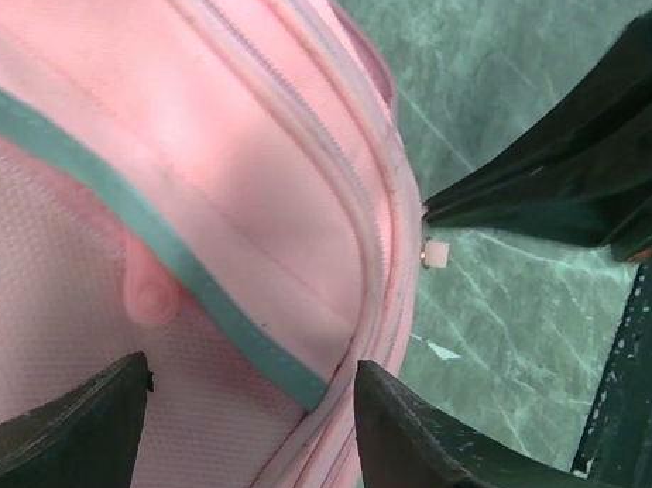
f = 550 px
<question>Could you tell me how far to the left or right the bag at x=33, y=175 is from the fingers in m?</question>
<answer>0.05 metres left</answer>
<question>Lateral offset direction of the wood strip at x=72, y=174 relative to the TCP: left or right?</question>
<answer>not in frame</answer>
